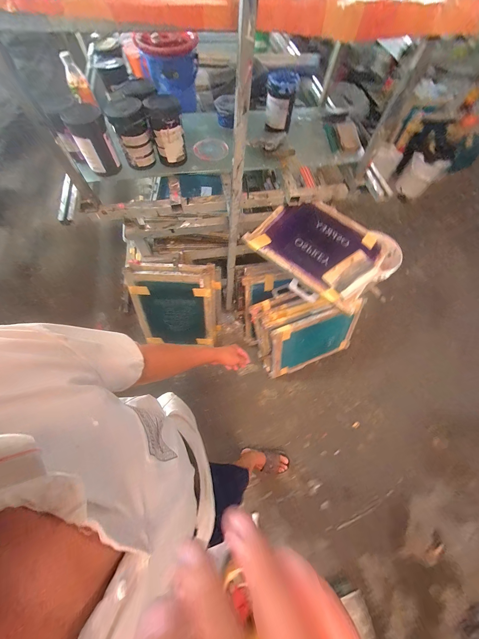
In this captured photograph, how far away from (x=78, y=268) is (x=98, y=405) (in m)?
1.638

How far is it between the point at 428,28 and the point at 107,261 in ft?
5.295

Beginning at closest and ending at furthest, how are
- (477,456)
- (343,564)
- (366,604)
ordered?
(366,604)
(343,564)
(477,456)

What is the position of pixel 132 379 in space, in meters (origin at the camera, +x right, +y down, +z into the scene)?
(-0.179, 0.101, 0.378)

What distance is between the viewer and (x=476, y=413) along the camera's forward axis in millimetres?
1380

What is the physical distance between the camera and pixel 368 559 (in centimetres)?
110.4

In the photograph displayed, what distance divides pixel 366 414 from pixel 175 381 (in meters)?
1.179

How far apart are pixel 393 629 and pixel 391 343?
4.572 ft

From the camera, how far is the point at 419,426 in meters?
1.343

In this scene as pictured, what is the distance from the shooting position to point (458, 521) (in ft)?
3.834

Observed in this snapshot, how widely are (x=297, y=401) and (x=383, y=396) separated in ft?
1.757

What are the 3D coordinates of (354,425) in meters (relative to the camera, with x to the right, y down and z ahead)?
(0.678, 0.623, 1.328)

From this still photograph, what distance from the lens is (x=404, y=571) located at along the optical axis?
1.084 m

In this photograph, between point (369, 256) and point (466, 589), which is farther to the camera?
point (466, 589)

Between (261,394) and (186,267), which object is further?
(261,394)

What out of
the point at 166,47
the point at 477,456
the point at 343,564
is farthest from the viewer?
the point at 477,456

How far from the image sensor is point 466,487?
123.6cm

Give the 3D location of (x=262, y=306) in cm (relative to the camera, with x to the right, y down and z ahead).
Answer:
(12.4, -6.7, 120.5)

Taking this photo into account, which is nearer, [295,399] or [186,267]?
[186,267]

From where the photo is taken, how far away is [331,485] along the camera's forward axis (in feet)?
3.992

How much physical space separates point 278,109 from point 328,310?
882 mm

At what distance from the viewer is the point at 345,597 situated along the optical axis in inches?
38.33

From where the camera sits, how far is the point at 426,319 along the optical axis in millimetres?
1719
